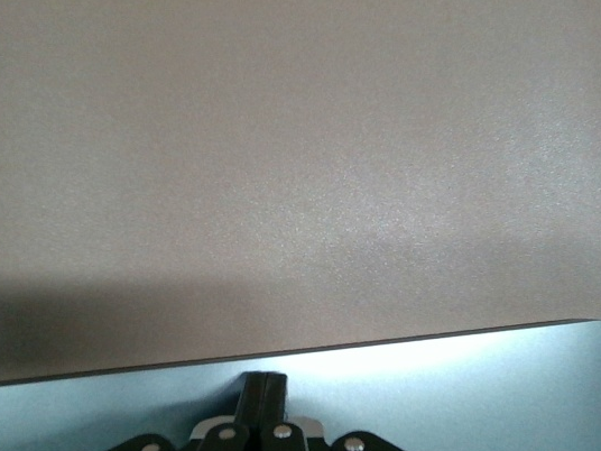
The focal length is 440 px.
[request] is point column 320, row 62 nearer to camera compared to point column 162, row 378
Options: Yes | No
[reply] No
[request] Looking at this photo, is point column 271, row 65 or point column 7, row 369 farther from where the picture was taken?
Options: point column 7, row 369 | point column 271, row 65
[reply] point column 271, row 65
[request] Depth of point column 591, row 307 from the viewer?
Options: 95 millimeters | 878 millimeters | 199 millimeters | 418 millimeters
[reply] 199 millimeters
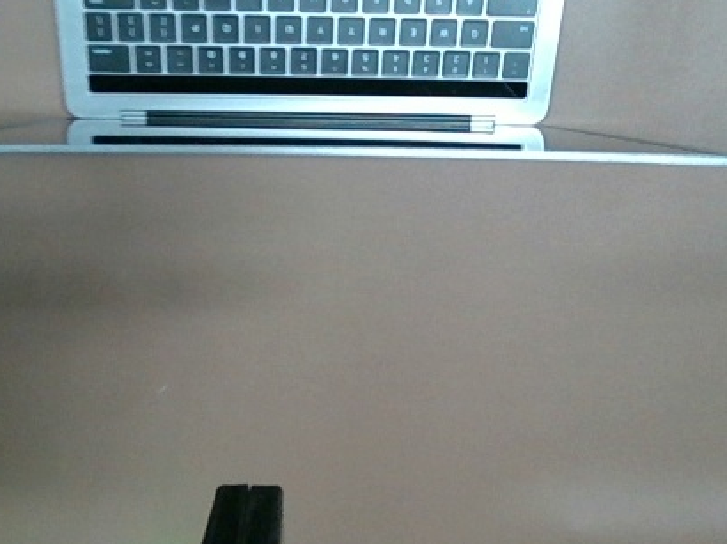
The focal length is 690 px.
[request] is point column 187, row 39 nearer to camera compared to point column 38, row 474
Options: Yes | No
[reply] Yes
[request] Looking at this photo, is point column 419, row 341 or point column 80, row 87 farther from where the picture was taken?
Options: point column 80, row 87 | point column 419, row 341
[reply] point column 419, row 341
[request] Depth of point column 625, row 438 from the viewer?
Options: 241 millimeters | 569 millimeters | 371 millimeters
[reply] 569 millimeters
